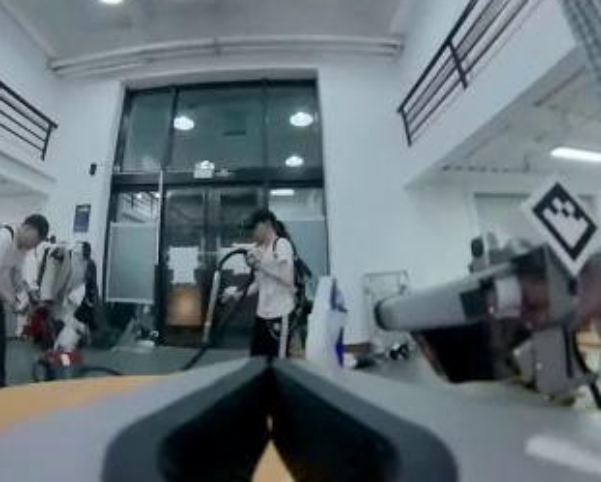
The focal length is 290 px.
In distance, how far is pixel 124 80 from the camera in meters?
3.674

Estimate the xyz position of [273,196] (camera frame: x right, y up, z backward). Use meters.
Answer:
(-0.364, 0.612, -3.964)

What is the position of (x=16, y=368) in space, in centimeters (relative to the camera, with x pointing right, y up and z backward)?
(-254.2, -126.5, -182.6)

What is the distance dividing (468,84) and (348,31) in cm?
227.7

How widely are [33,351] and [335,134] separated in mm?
4651

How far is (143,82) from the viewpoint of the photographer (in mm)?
3801

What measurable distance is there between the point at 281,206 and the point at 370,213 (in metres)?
1.189

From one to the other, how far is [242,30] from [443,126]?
3138 millimetres

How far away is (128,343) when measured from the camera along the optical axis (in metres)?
3.127

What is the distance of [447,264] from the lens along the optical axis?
152.59 inches

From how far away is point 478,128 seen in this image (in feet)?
8.376

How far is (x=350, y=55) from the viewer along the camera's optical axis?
13.370 feet

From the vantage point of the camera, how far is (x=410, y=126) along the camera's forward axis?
3.893 meters

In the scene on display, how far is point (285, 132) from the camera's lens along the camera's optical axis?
13.546 feet

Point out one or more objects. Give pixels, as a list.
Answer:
- bottle (329, 320)

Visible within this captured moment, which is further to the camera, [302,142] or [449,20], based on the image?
[302,142]
